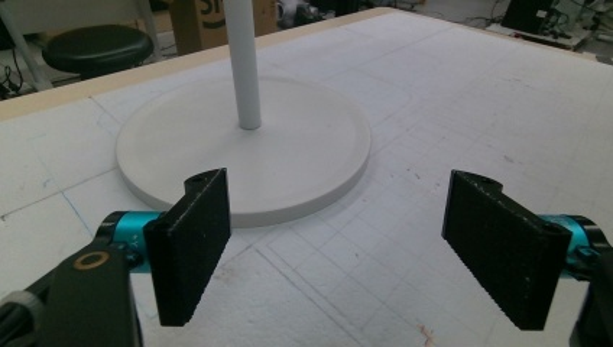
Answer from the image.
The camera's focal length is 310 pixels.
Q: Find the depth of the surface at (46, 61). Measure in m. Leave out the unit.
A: 0.921
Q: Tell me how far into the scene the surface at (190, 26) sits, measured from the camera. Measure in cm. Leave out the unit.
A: 157.9
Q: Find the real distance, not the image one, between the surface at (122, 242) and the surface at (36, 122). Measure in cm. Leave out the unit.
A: 29.9
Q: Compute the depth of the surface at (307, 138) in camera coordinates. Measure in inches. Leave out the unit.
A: 10.5
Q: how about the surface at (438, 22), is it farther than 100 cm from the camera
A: No
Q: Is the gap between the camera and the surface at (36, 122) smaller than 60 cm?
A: Yes
